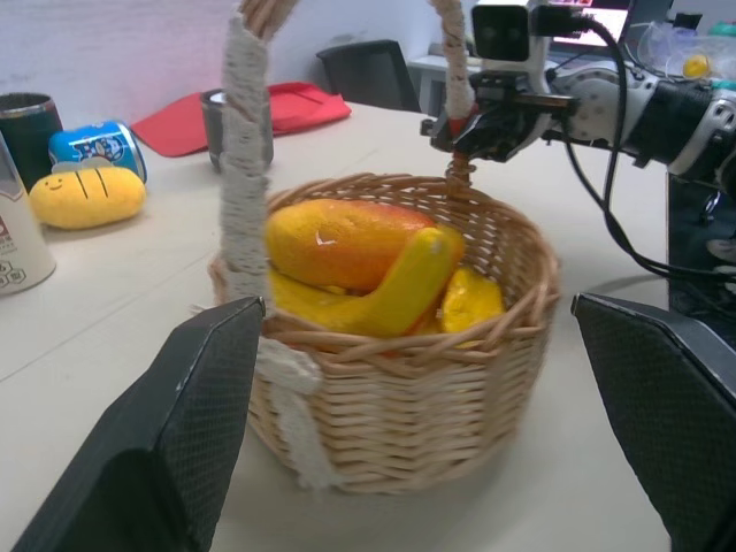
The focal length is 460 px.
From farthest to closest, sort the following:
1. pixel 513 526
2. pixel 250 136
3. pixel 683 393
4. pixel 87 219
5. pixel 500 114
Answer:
pixel 87 219
pixel 500 114
pixel 513 526
pixel 250 136
pixel 683 393

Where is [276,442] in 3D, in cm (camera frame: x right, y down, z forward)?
(-4.2, 7.7, 21.3)

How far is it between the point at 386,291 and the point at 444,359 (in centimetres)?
6.9

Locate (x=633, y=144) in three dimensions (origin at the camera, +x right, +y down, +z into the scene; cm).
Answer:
(20.5, -10.3, 34.7)

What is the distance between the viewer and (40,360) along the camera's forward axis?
0.310 metres

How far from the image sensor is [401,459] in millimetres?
207

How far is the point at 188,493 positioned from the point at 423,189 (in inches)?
11.01

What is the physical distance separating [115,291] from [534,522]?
1.147 feet

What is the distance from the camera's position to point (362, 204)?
0.295m

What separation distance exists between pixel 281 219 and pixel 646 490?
24.6 centimetres

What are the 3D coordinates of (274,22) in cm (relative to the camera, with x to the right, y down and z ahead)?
(-2.9, -8.0, 14.2)

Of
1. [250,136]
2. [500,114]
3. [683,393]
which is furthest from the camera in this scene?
[500,114]

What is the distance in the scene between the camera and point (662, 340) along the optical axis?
0.072 metres

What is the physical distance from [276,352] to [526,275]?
16.3 cm

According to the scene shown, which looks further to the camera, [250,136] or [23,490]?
[23,490]

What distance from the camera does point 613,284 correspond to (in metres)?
0.387

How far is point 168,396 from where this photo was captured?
0.061 meters

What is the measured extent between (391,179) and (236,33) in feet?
0.626

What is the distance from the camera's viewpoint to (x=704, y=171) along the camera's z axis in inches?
13.34

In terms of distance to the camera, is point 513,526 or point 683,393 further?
point 513,526

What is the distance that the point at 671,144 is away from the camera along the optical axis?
33.7cm

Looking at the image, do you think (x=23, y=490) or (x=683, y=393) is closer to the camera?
(x=683, y=393)

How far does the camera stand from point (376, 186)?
0.324 m
